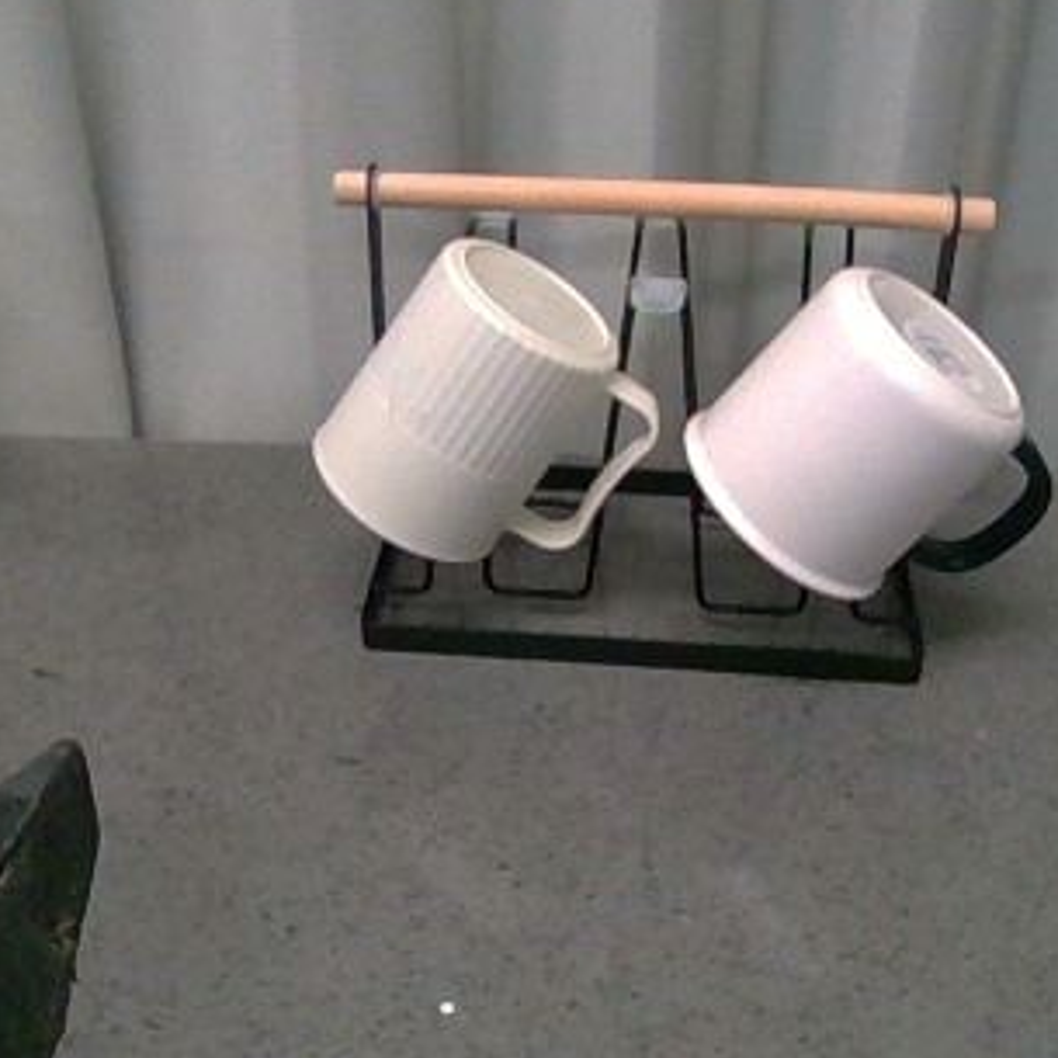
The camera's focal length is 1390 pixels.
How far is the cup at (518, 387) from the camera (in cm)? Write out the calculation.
Actual size ≈ 11.4 cm
Opposite edges: (406, 550), (582, 296)
Size in the image = √((582 − 406)² + (550 − 296)²) = 309 px
Distance = focal length × actual size / size in the image = 1390 × 11.4 / 309 = 51.3 cm
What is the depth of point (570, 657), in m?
0.554
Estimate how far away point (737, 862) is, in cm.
46.3
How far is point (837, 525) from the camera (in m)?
0.481
